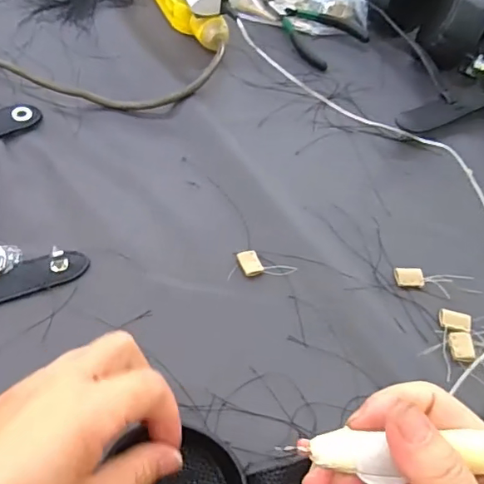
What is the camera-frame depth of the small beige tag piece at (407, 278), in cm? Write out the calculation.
Edges: (394, 277), (425, 278)
Real size parallel to the image plane ~ 2.4 cm
Size in pixels = sqrt((425 - 394)**2 + (278 - 277)**2) = 31 px
Focal length ~ 510 px
Depth = focal length * real size / size in pixels = 510 * 2.4 / 31 = 39.5 cm
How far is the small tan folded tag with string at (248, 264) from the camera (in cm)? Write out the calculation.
Edges: (243, 251), (256, 276)
Real size parallel to the image plane ~ 2.2 cm
Size in pixels = sqrt((256 - 243)**2 + (276 - 251)**2) = 28 px
Depth = focal length * real size / size in pixels = 510 * 2.2 / 28 = 40.1 cm
